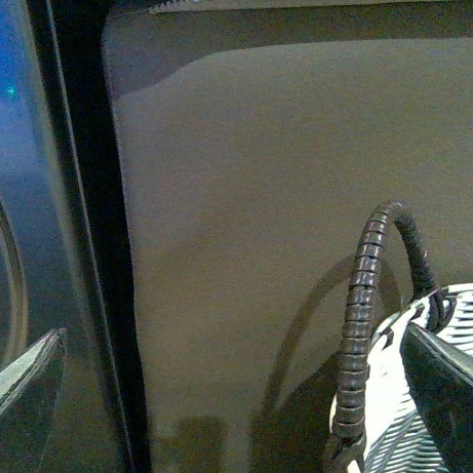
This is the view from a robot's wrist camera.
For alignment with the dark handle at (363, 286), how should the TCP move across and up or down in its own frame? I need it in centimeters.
Right by 7 centimeters; down by 3 centimeters.
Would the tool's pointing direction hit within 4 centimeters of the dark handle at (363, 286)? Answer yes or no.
no
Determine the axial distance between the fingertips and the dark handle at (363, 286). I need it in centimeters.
Roughly 6 centimeters.
